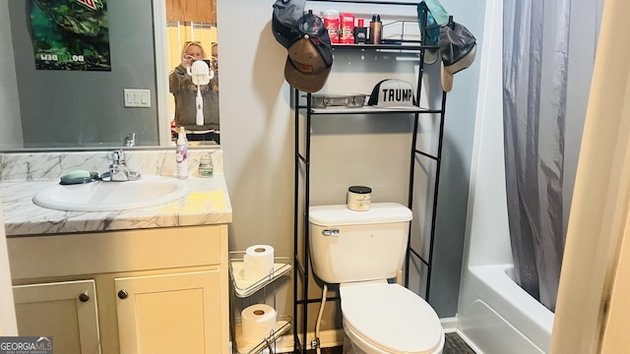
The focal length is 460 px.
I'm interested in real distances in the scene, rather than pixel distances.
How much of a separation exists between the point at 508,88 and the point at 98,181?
5.44ft

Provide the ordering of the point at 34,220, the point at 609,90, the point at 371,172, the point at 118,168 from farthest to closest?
the point at 371,172 → the point at 118,168 → the point at 34,220 → the point at 609,90

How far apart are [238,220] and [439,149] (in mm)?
938

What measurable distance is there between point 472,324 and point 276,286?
988 millimetres

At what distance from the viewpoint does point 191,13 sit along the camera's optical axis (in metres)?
1.78

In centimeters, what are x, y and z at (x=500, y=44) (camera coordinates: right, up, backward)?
(84, 60, -207)

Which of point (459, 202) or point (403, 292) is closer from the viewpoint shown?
point (403, 292)

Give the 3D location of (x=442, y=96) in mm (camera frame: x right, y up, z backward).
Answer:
(561, 353, -2021)

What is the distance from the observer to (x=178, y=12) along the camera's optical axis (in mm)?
1782

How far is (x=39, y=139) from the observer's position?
68.7 inches

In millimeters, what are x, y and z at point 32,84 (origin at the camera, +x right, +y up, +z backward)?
(-1041, 343, -1696)

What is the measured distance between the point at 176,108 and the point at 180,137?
0.12 m

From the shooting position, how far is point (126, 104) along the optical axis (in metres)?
1.80

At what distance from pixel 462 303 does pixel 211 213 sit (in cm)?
153

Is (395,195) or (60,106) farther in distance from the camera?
(395,195)

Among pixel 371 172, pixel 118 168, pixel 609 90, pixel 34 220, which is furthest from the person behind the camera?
pixel 371 172

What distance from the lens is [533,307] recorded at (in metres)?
1.92

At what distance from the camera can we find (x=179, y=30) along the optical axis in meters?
1.79

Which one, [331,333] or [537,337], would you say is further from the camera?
[331,333]

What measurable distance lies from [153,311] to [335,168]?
100 cm

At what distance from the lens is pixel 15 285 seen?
1328 millimetres

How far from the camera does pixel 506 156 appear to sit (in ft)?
6.47

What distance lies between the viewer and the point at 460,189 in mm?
2246
